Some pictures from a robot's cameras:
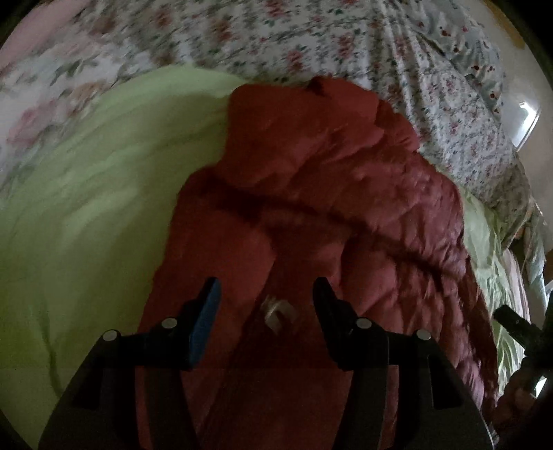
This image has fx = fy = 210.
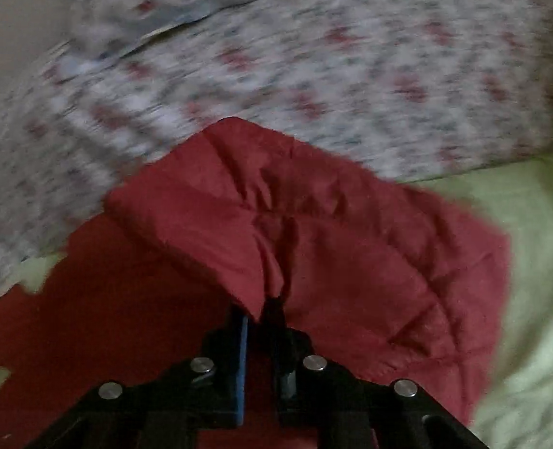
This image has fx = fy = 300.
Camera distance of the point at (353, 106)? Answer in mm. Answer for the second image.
369 millimetres

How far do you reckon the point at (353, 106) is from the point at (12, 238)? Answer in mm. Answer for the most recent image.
780 millimetres

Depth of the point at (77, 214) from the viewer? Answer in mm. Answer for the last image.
456 millimetres

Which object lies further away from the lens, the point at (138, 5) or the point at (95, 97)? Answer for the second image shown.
the point at (95, 97)

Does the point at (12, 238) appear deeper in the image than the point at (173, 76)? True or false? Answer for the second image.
true

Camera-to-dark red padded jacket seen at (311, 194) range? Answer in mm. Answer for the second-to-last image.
177 millimetres

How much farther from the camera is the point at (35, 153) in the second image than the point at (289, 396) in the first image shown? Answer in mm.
261 millimetres

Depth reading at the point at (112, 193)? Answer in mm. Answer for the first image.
183 millimetres

